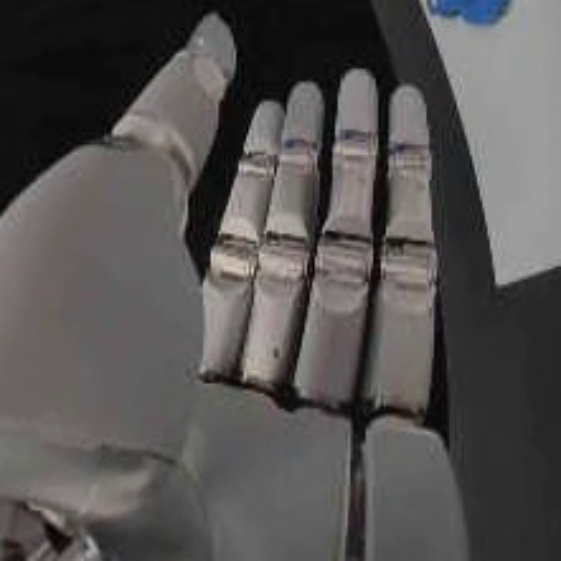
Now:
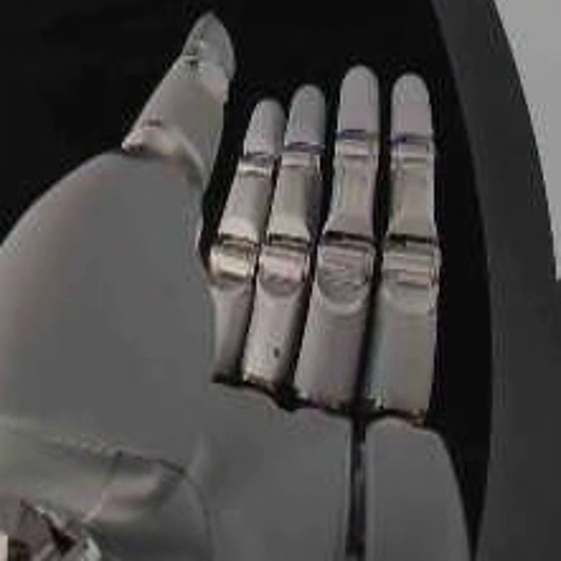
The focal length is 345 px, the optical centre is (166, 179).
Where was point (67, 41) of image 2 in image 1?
[47, 74]
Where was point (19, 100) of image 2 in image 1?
out of view
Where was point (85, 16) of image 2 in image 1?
[65, 50]
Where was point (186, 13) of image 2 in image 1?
[162, 53]
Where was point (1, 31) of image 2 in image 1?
out of view
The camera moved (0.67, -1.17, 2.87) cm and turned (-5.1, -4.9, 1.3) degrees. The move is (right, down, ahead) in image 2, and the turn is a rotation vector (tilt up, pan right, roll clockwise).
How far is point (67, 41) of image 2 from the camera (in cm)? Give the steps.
In image 1: (47, 74)
Lens distortion: too large to triangulate
Depth ~ 80.0 cm
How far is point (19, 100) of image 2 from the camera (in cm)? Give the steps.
In image 1: out of view, so can't triangulate
Depth ~ 82.6 cm
